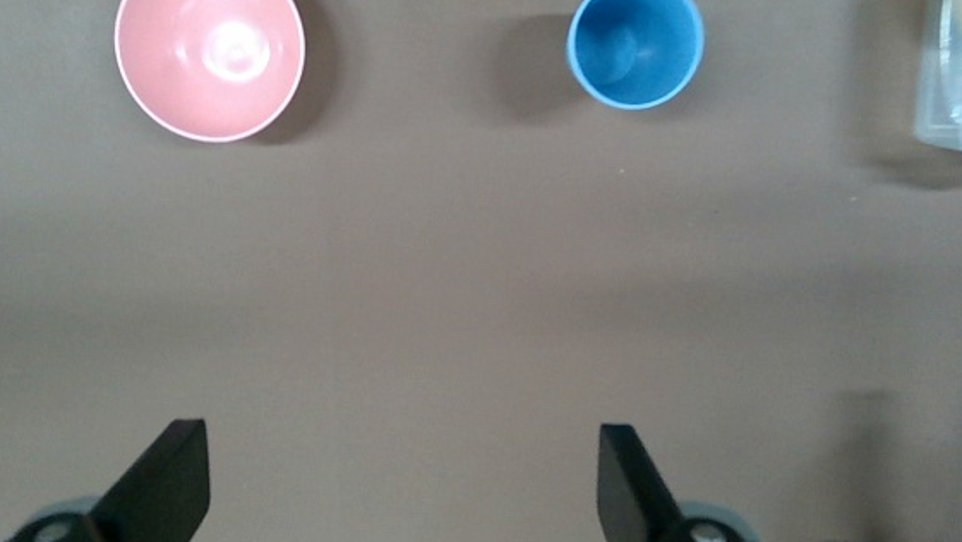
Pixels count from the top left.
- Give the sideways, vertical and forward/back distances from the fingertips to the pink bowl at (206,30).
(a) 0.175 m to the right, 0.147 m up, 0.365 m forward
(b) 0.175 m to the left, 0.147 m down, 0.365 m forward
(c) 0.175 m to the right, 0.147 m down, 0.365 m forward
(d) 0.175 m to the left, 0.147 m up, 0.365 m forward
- d
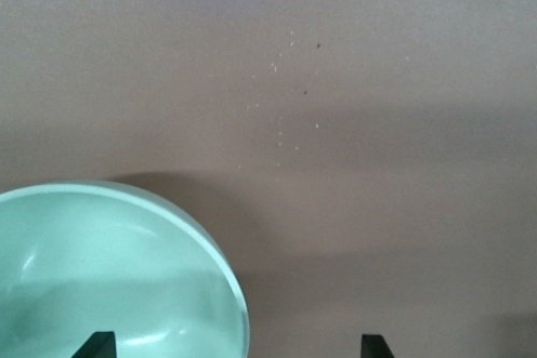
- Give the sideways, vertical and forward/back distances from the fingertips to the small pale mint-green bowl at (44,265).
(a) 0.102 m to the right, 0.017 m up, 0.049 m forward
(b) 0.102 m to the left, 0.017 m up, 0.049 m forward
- b
